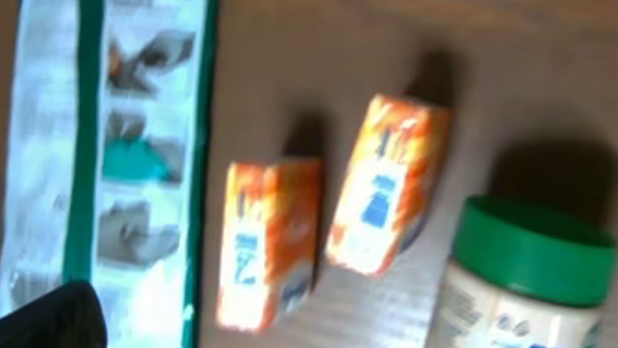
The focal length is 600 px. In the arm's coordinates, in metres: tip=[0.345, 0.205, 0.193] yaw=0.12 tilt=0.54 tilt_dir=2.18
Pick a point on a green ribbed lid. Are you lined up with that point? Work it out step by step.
Green ribbed lid: pixel (530, 248)
Going straight down, the gripper lands at: (496, 214)
Gap right in the picture ~ 0.014 m
Gap up in the picture ~ -0.011 m
Picture right, in the arm's axes = (cos(yaw), sin(yaw)) = (cos(0.12), sin(0.12)) = (0.993, 0.120)
Picture up, in the arm's axes = (-sin(yaw), cos(yaw)) = (-0.120, 0.993)
Move = gap right * picture right + gap up * picture up = 0.014 * (0.993, 0.120) + (-0.011) * (-0.120, 0.993) = (0.015, -0.009) m
New position = tip + move = (0.345, 0.205) + (0.015, -0.009) = (0.360, 0.196) m
Distance to move = sqrt(0.015**2 + (-0.009)**2) = 0.017 m
Lined up (within 0.02 m)? 0.017 < 0.02, so yes
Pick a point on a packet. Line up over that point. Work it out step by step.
Packet: pixel (113, 63)
Going straight down, the gripper lands at: (496, 214)
Gap right in the picture ~ -0.218 m
Gap up in the picture ~ 0.070 m
Picture right, in the arm's axes = (cos(yaw), sin(yaw)) = (cos(0.12), sin(0.12)) = (0.993, 0.120)
Picture up, in the arm's axes = (-sin(yaw), cos(yaw)) = (-0.120, 0.993)
Move = gap right * picture right + gap up * picture up = -0.218 * (0.993, 0.120) + 0.070 * (-0.120, 0.993) = (-0.225, 0.043) m
New position = tip + move = (0.345, 0.205) + (-0.225, 0.043) = (0.120, 0.248) m
Distance to move = sqrt((-0.225)**2 + 0.043**2) = 0.229 m
Lined up before the move (within 0.02 m)? 0.229 >= 0.02, so no
